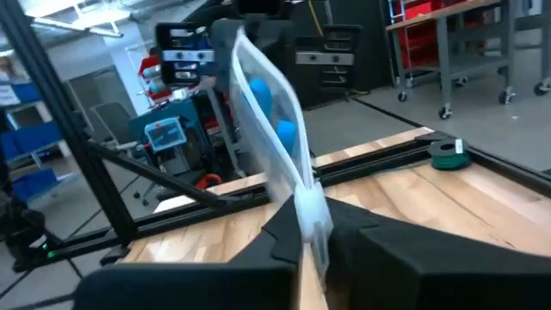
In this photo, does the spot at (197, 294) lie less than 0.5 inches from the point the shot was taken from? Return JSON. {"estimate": false}
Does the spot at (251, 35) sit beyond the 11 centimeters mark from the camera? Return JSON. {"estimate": true}
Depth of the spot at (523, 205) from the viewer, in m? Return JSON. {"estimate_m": 0.377}
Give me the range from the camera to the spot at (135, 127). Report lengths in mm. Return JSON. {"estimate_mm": 2494}
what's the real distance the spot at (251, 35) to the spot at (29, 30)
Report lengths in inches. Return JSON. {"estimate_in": 19.3}
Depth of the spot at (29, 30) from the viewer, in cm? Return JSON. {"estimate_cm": 48.2}
